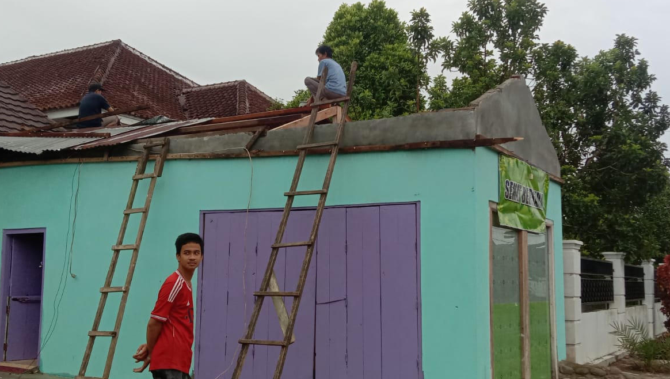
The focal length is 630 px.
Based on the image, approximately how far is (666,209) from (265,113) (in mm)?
13855

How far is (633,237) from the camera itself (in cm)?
1516

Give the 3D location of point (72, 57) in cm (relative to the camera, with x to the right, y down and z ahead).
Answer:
(-857, -431, 2043)

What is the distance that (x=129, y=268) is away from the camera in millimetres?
7315

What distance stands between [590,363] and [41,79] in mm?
17215

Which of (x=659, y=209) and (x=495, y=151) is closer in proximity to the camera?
(x=495, y=151)

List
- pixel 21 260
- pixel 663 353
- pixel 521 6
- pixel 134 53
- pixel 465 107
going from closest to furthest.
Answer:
1. pixel 465 107
2. pixel 21 260
3. pixel 663 353
4. pixel 521 6
5. pixel 134 53

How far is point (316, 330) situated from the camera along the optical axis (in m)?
6.81

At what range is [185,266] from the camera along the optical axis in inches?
170

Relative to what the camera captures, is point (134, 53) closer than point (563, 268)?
No

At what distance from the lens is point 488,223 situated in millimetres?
6671

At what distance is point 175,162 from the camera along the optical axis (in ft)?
25.4

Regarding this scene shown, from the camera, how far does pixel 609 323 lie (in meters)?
11.2

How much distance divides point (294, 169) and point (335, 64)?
5.95 ft

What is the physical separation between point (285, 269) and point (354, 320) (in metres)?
1.00

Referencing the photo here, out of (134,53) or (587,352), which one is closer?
(587,352)

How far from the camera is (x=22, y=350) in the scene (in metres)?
8.63

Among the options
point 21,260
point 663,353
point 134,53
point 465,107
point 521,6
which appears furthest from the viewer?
point 134,53

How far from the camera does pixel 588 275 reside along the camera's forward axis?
10495 millimetres

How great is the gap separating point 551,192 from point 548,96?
6.88 m

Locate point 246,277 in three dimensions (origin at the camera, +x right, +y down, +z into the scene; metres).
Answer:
(-1.02, 1.01, 7.20)

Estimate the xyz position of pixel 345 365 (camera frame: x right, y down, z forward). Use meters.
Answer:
(0.11, 1.86, 6.61)

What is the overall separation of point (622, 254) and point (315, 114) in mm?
7625
